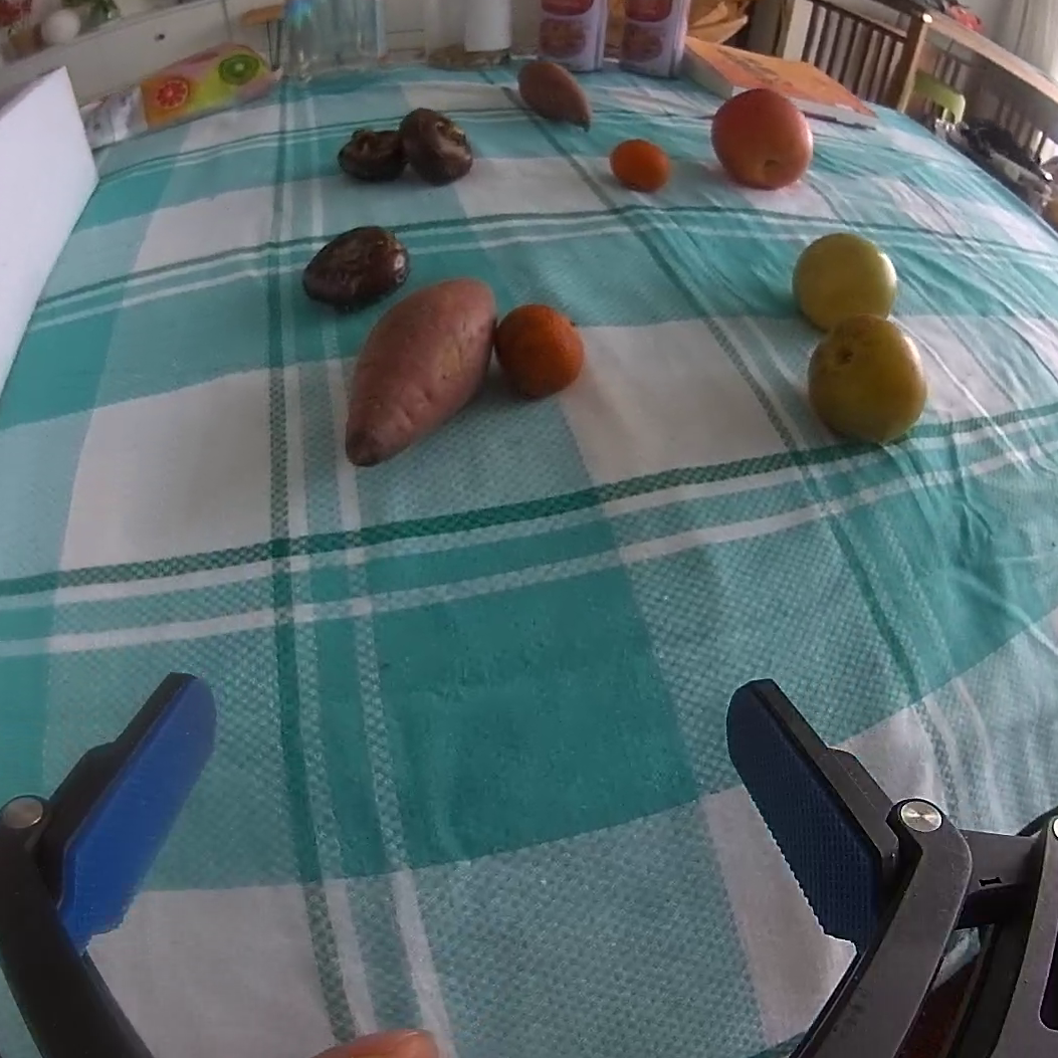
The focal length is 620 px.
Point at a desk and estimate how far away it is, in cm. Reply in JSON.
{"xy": [496, 703], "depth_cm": 15.4}
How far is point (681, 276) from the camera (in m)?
0.265
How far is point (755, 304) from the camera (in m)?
0.257
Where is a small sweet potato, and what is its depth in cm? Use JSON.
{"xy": [554, 92], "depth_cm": 36.8}
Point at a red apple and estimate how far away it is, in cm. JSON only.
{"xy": [760, 138], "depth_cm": 30.2}
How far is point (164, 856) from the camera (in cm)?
12.6
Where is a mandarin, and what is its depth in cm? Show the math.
Location: (539, 349)
Edges: (525, 305), (554, 393)
Apparent size = sqrt((554 - 525)^2 + (393 - 305)^2) = 93 px
Physical size ≈ 3.1 cm
Depth = focal length * physical size / apparent size = 620 * 3.1 / 93 = 20.7 cm
